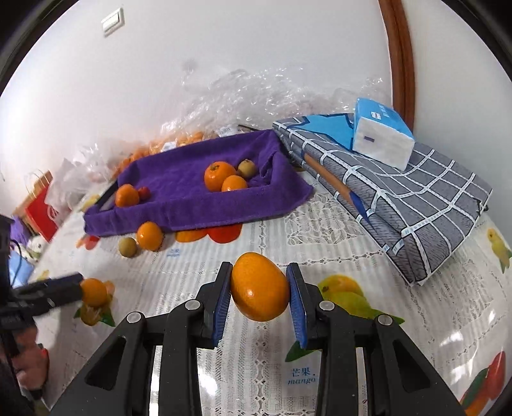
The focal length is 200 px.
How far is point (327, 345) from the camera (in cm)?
5.6
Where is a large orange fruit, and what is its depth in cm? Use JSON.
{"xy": [258, 286], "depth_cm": 9.5}
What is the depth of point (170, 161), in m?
0.377
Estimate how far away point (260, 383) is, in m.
0.093
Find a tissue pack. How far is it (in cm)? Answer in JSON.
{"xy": [381, 138], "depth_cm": 21.1}
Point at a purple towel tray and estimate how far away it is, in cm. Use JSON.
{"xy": [195, 211], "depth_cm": 20.7}
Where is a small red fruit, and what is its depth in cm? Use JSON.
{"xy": [144, 191], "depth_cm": 28.5}
